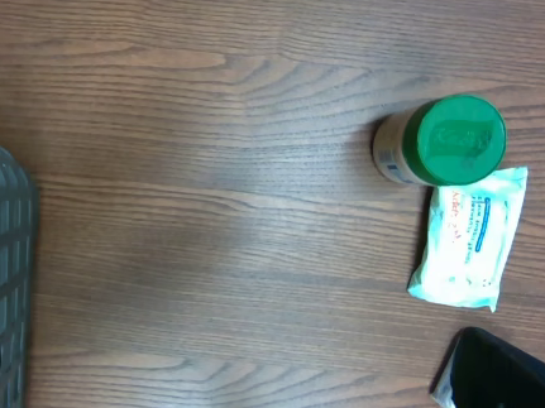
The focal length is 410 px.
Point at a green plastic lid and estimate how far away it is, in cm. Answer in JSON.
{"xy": [455, 134], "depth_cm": 29.1}
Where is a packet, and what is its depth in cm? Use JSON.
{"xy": [474, 211], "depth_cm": 35.3}
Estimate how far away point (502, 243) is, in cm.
35.7
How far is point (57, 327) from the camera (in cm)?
38.9
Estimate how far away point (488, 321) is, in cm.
38.8
